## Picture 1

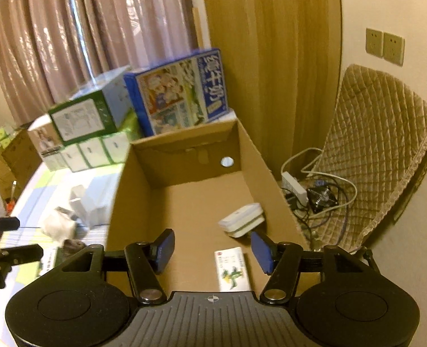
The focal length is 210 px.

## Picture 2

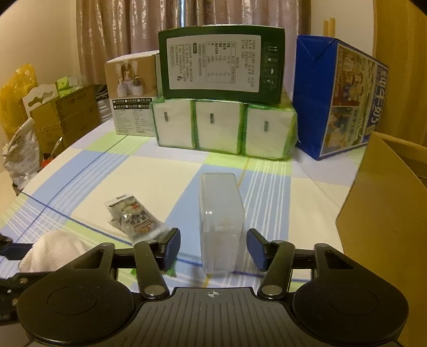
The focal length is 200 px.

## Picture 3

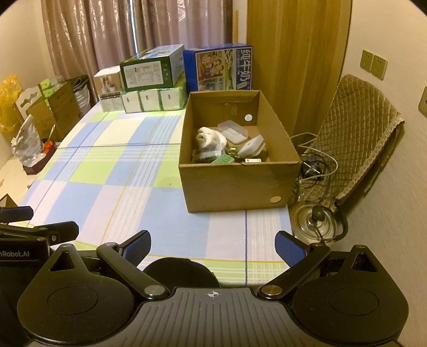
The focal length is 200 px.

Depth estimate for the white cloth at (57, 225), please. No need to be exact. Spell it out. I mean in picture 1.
Three hundred fifty-seven millimetres.
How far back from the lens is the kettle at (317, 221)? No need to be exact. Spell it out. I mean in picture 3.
Five hundred forty-five millimetres.
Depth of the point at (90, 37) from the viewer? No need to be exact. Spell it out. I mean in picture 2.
One thousand one hundred thirty-five millimetres.
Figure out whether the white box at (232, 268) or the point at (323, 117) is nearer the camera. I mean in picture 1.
The white box at (232, 268).
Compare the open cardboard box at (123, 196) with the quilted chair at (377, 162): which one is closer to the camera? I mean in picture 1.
The open cardboard box.
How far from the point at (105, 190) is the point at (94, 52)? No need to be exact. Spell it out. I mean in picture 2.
One thousand seven hundred thirteen millimetres.
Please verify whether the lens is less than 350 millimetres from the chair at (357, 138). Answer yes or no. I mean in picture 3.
No.
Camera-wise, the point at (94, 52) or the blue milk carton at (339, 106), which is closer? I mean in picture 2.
The blue milk carton at (339, 106).
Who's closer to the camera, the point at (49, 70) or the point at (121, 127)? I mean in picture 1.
The point at (121, 127).
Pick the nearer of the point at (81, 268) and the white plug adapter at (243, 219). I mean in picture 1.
The point at (81, 268).
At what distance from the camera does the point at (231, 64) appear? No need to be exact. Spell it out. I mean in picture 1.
Six hundred forty-five millimetres.
